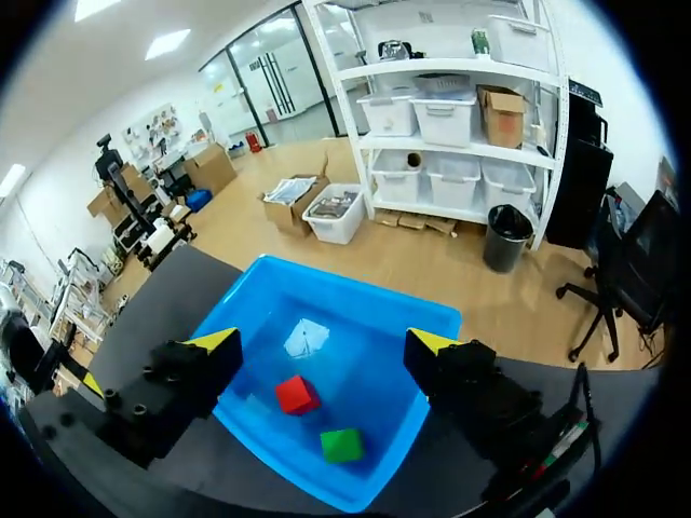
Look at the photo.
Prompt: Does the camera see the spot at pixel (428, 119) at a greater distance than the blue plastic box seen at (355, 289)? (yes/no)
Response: Yes

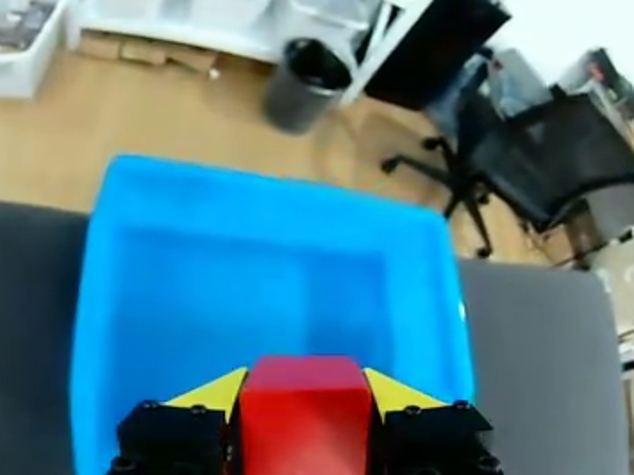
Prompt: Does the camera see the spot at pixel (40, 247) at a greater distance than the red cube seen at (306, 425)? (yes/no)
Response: Yes

